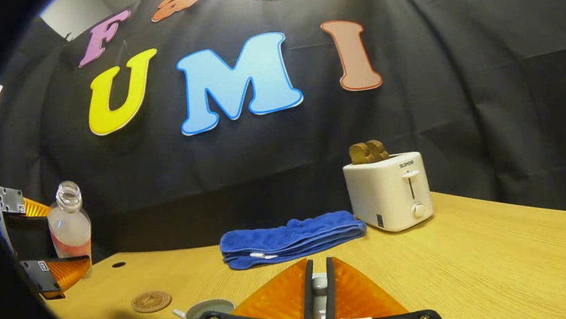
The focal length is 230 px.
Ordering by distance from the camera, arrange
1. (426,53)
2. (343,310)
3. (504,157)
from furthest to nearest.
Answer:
(426,53)
(504,157)
(343,310)

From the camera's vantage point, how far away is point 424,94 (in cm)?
62.2

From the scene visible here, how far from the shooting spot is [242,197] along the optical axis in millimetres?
662

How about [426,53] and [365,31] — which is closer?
[426,53]

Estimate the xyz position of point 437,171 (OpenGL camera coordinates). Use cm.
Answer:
(50.4, -4.4, -60.4)

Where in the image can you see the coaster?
[152, 302]

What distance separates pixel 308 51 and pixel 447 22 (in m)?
0.53

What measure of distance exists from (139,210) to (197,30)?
78.7 cm

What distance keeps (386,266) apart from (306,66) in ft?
2.27

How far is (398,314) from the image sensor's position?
0.06m

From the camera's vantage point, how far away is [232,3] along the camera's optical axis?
743 millimetres

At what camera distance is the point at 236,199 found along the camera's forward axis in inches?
26.03

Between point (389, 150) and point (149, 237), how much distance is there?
894mm

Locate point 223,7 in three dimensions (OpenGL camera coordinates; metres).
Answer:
(-0.295, 0.749, -0.740)

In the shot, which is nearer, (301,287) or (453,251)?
(301,287)

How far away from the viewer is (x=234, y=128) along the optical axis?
67.3 centimetres

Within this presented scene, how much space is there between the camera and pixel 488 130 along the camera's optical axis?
41.5cm

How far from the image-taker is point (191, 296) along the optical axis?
0.32 meters
